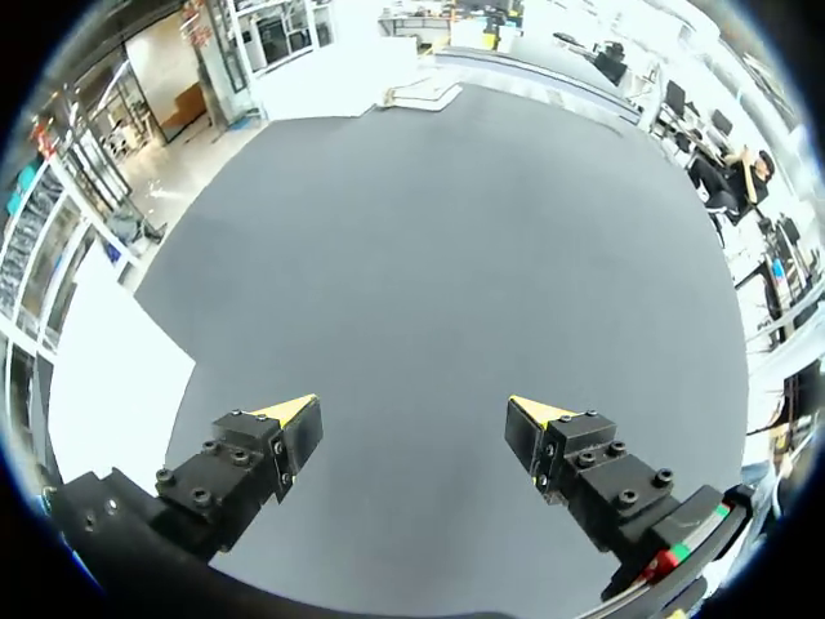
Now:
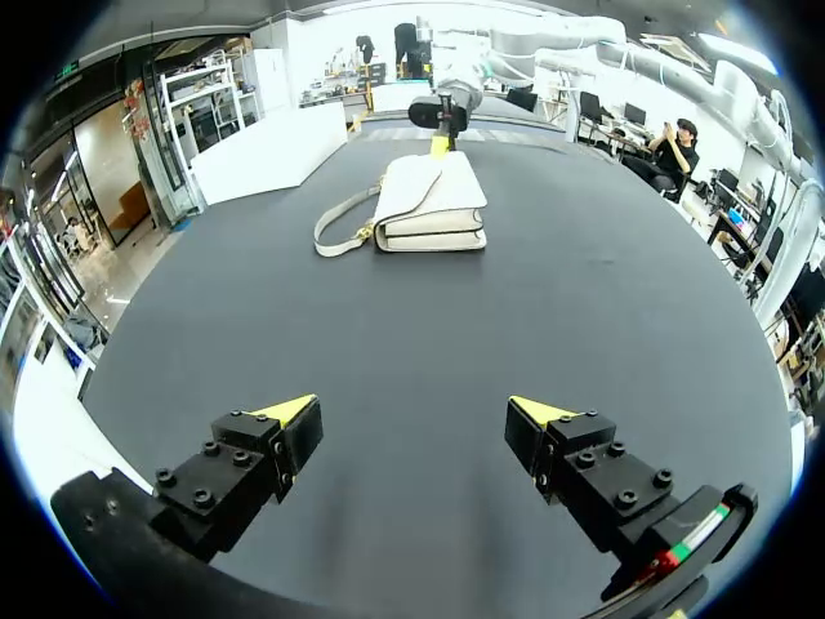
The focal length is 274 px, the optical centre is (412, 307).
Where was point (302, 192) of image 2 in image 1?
[361, 126]
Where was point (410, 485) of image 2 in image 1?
[385, 381]
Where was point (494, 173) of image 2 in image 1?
[545, 141]
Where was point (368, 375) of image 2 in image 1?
[379, 295]
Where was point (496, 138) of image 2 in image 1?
[563, 104]
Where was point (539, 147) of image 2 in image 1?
[601, 124]
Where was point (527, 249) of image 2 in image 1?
[543, 225]
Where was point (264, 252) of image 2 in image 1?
[319, 177]
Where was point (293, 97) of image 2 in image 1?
[371, 17]
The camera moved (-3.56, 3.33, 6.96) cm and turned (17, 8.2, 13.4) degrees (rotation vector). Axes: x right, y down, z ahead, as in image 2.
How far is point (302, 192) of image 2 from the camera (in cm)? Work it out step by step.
Match in image 1: (361, 126)
Lens distortion: too large to triangulate
Depth by eye ≈ 50.5 cm
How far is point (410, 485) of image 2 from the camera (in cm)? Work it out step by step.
Match in image 1: (385, 381)
Lens distortion: too large to triangulate
Depth by eye ≈ 16.8 cm
